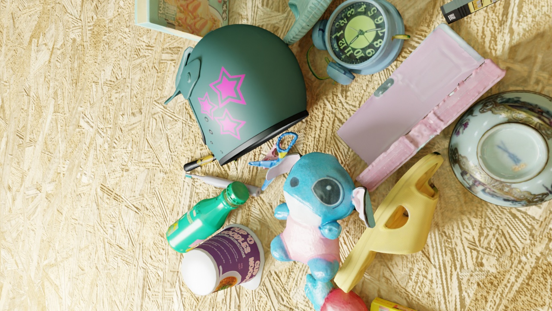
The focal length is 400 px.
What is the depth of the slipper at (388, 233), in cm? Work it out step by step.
Opposite edges: (435, 152), (347, 292)
True span across the view ≈ 24.4 cm
Span in the image = √((435 - 347)² + (292 - 152)²) = 165 px
Depth = focal length · true span / span in the image = 400 · 24.4 / 165 = 59.2 cm
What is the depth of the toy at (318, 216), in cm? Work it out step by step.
Opposite edges: (319, 152), (319, 281)
True span across the view ≈ 19.8 cm
Span in the image = 281 - 152 = 129 px
Depth = focal length · true span / span in the image = 400 · 19.8 / 129 = 61.4 cm
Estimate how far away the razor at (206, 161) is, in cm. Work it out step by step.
Opposite edges: (184, 170), (236, 158)
True span across the view ≈ 11.0 cm
Span in the image = √((236 - 184)² + (170 - 158)²) = 53 px
Depth = focal length · true span / span in the image = 400 · 11.0 / 53 = 83.0 cm
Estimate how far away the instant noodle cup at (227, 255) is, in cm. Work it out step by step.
Opposite edges: (182, 260), (264, 260)
True span across the view ≈ 15.5 cm
Span in the image = 264 - 182 = 82 px
Depth = focal length · true span / span in the image = 400 · 15.5 / 82 = 75.6 cm
